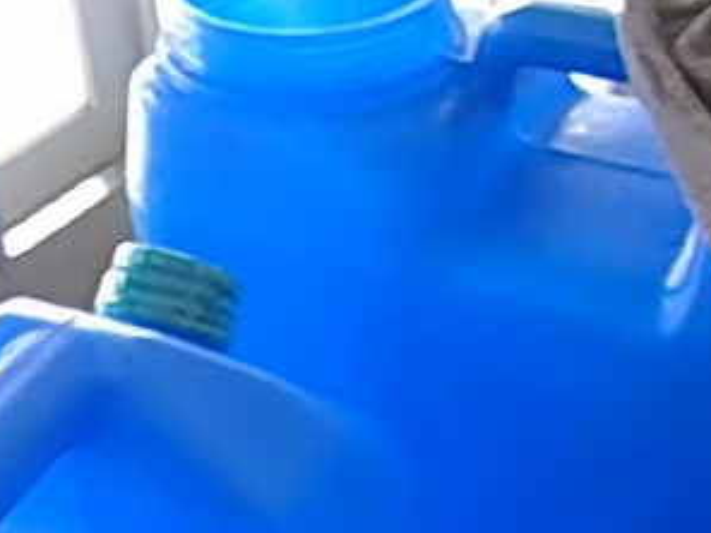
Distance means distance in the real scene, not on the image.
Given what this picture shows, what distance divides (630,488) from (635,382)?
47 mm

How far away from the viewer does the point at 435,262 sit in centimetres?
54.2

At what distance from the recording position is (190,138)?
57.4 centimetres

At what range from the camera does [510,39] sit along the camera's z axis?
1.793ft

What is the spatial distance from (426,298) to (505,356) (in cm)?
3.9

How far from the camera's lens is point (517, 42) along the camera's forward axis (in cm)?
54.5

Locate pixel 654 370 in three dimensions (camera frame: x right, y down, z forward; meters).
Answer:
(0.106, 0.037, 0.497)

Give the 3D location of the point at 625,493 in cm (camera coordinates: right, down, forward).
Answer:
(10.2, 8.5, 52.6)

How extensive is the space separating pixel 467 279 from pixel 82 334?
0.20 meters

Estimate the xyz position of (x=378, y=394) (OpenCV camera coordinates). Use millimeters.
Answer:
(9, 51, 558)

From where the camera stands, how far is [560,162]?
57.2 cm

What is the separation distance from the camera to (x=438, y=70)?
55.3cm

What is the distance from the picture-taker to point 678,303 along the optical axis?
0.49 m

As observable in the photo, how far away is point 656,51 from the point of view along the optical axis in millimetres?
497

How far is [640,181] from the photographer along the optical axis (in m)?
0.54

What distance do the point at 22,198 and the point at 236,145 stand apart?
33.1 cm

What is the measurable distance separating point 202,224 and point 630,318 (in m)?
0.18
